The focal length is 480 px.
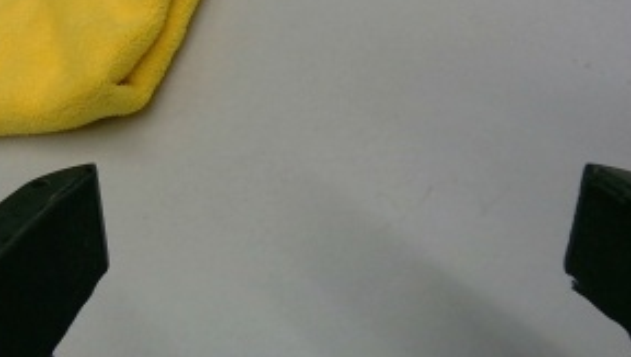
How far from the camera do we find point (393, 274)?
5.97 inches

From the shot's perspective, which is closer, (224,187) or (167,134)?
(224,187)

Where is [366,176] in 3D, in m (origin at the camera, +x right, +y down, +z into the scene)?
(0.018, -0.001, 0.174)

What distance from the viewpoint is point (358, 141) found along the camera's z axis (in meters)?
0.183

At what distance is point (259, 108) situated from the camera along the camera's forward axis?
205mm

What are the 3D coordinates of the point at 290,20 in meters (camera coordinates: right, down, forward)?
(-0.013, -0.080, 0.235)

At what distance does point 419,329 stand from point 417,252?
0.078 ft

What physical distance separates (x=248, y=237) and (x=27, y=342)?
104 mm

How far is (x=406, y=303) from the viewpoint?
14.6 centimetres

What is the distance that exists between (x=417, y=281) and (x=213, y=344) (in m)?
0.066

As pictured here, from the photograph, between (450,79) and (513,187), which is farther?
(450,79)

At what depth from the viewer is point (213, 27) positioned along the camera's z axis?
0.246 m

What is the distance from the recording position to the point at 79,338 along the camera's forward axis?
16.1cm

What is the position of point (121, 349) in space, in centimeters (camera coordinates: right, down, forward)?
(-6.4, 5.6, 15.6)

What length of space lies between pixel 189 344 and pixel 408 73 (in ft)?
0.434

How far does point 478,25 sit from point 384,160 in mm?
80

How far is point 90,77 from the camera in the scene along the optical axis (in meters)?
0.201

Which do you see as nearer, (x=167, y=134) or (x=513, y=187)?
(x=513, y=187)

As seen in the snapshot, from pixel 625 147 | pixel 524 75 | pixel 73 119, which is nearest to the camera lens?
pixel 625 147

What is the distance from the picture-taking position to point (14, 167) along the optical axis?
0.713 ft

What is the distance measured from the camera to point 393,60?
20.4 cm

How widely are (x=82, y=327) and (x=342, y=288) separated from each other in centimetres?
9.1

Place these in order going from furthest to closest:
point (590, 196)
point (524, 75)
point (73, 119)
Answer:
point (73, 119), point (524, 75), point (590, 196)
